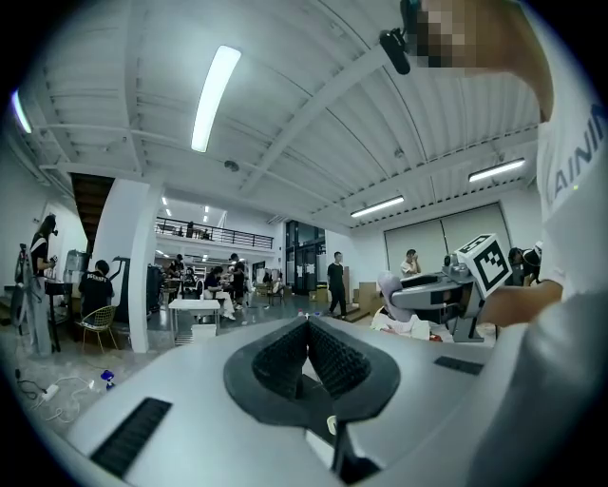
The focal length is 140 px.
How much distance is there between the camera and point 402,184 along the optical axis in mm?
2256

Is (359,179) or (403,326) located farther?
(359,179)

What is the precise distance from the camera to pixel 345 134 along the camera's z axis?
1.495 metres

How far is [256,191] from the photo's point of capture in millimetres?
2689

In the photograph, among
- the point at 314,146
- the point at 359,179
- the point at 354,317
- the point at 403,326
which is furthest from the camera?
the point at 354,317

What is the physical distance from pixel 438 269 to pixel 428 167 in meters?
2.671

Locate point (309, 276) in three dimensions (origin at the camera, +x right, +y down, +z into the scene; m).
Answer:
(0.126, 1.215, 5.583)

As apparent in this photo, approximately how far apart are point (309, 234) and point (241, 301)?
333.6 cm

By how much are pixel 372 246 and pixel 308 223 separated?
2221 mm

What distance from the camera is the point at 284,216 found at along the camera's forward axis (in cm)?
328.3

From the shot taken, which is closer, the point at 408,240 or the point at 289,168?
the point at 289,168

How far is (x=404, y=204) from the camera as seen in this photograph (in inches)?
124.50

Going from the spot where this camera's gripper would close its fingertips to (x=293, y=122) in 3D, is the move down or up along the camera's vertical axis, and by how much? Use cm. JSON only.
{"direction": "up", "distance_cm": 138.6}

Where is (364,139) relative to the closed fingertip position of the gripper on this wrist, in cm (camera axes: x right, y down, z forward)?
(74.4, -142.6, 142.6)

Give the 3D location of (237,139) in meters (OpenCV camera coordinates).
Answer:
(-0.886, -1.367, 1.499)

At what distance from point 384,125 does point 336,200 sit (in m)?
1.909

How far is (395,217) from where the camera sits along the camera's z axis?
3.810 m

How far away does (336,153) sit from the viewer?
1.821m

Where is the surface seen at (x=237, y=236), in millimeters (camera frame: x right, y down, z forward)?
(-2491, -331, 4899)

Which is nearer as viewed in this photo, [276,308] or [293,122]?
[293,122]

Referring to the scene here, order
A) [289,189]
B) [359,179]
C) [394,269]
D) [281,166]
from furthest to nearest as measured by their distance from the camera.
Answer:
[394,269], [289,189], [359,179], [281,166]

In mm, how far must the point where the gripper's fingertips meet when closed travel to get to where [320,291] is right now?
5317

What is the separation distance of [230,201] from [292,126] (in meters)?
1.864

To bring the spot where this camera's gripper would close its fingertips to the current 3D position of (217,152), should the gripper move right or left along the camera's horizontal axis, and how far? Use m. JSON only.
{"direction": "left", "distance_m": 1.281}

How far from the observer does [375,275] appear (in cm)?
411.9

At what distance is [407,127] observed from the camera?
1241 mm

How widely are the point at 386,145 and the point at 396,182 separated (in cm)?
92.3
